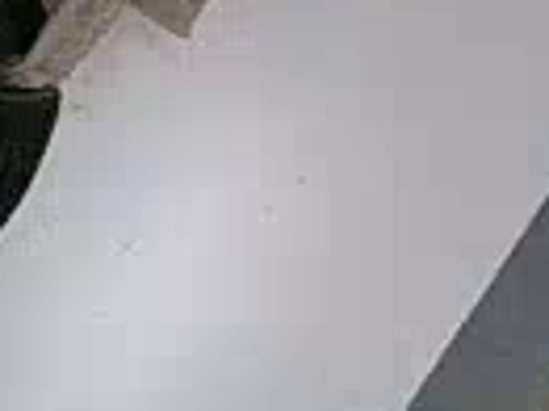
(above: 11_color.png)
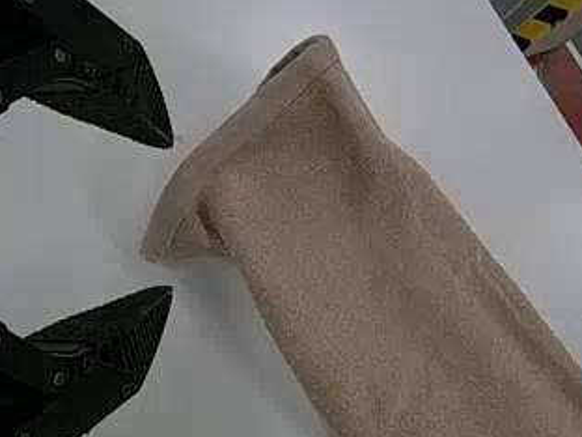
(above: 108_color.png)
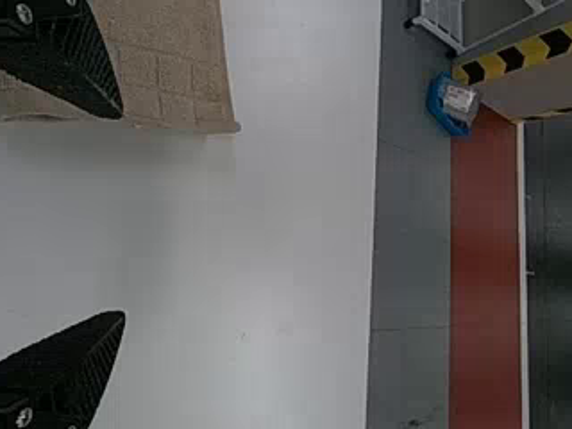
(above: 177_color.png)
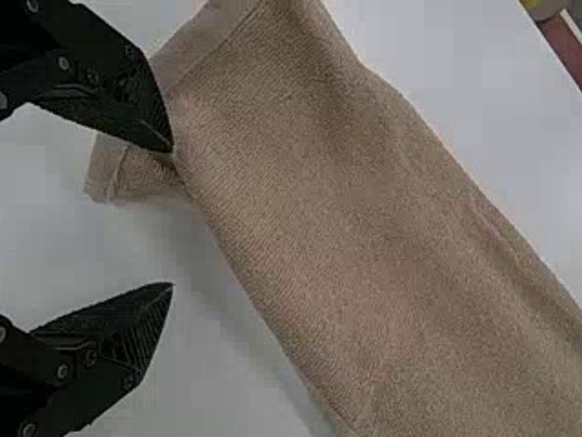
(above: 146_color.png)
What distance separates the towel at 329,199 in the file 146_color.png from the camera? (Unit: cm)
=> Close to 24.9 centimetres.
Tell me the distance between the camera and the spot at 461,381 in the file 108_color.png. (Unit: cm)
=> Somewhere near 27.7 centimetres.
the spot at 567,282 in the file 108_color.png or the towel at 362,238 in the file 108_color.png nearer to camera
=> The towel at 362,238 in the file 108_color.png sits closer.
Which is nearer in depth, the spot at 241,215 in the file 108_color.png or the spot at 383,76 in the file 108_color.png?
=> That's the spot at 241,215 in the file 108_color.png.
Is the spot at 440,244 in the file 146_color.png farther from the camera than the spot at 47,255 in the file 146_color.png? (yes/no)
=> Yes.
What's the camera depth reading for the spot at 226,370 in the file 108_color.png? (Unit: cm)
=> Approximately 24.0 centimetres.
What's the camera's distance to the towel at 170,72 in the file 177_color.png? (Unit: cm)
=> Estimated at 29.8 centimetres.
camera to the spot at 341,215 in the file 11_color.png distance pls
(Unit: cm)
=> Looks like 44.4 centimetres.
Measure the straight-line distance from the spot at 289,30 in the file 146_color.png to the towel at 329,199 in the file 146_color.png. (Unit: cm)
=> 10.6 centimetres or so.
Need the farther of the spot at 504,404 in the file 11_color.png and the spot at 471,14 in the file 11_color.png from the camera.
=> That would be the spot at 504,404 in the file 11_color.png.
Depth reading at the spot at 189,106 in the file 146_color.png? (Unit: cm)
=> That's 22.7 centimetres.
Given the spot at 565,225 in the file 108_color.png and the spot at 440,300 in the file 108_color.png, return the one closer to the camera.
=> The spot at 440,300 in the file 108_color.png, it seems.
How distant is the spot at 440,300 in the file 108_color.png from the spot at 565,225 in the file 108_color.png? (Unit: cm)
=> Around 22.0 centimetres, point to point.
